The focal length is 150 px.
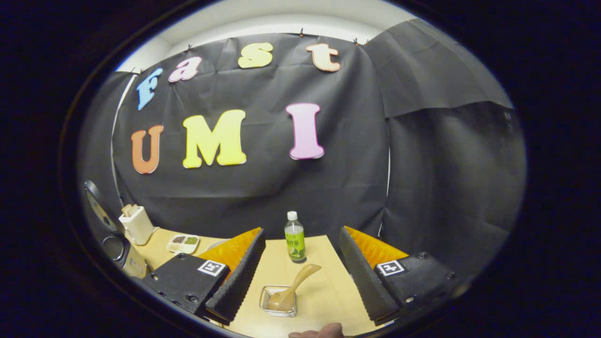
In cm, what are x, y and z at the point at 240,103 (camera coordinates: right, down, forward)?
(-30.3, -39.5, 63.3)

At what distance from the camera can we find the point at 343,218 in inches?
29.57

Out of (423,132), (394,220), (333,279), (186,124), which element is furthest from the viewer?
(394,220)

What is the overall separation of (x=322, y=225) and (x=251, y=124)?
68.2cm

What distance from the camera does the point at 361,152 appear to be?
29.07 inches

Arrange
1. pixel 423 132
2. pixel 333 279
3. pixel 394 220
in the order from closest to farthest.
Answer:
pixel 333 279 < pixel 423 132 < pixel 394 220

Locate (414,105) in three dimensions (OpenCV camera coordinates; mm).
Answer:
(551, -368, 503)

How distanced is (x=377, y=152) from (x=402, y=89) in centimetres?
44.0

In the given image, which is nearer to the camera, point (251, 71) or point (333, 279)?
point (333, 279)

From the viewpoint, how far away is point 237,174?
665 millimetres

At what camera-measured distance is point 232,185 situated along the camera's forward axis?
0.66 m

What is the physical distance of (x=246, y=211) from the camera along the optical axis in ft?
2.23

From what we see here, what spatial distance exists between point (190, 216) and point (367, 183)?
0.98 metres

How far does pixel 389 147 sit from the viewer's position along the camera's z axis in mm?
742

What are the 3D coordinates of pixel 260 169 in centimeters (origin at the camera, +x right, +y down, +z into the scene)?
(-18.9, -1.7, 67.8)

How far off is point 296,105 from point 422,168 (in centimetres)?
70.6

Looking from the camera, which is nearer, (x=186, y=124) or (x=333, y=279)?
(x=333, y=279)

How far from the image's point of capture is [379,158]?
2.432 feet

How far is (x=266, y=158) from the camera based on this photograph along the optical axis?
67.9 centimetres

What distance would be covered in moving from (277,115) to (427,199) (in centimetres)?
85.2

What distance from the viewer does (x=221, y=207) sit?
2.152ft

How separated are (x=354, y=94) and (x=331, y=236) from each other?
91.9 cm
